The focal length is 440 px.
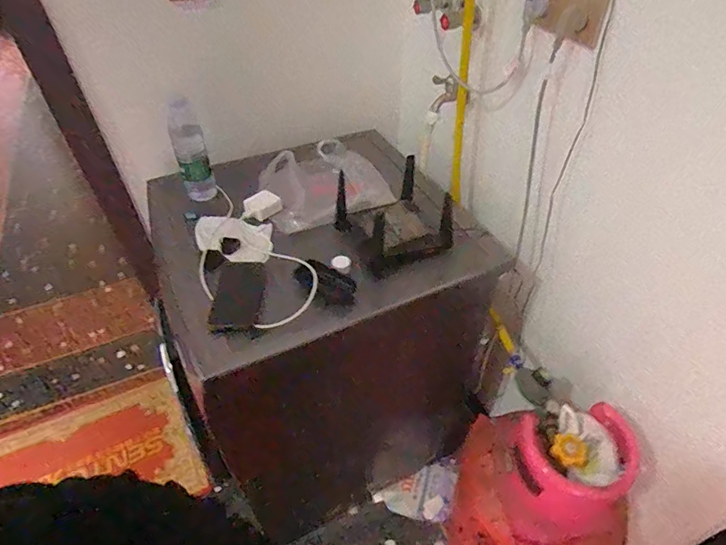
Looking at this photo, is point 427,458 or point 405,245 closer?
point 405,245

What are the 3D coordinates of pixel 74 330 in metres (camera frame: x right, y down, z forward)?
(-0.967, 0.195, 1.548)

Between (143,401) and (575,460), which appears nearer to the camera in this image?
(575,460)

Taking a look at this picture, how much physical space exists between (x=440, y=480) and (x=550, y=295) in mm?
643

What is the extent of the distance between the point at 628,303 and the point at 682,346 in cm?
11.1

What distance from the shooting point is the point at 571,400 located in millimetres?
906

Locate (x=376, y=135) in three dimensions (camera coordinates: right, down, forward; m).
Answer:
(0.037, -0.346, 1.115)

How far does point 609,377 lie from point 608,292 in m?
0.17

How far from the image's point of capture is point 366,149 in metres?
1.11

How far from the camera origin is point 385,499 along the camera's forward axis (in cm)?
122.1

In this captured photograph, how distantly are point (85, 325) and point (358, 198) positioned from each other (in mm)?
1206

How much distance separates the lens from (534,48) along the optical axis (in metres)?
0.77

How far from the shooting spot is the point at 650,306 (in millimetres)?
788

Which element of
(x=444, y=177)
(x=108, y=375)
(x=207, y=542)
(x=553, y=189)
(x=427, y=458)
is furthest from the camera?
(x=108, y=375)

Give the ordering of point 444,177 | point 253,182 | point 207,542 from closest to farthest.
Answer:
point 207,542 < point 444,177 < point 253,182

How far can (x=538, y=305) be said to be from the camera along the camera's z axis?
0.92 meters

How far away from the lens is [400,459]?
1.27 m

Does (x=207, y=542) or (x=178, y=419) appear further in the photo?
(x=178, y=419)

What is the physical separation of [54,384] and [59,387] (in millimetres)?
19

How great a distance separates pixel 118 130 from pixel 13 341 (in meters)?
1.13

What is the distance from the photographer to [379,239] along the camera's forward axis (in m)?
0.79

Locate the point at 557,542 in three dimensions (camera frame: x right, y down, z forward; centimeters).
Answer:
(33.3, 45.9, 73.9)

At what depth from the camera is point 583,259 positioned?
0.84m
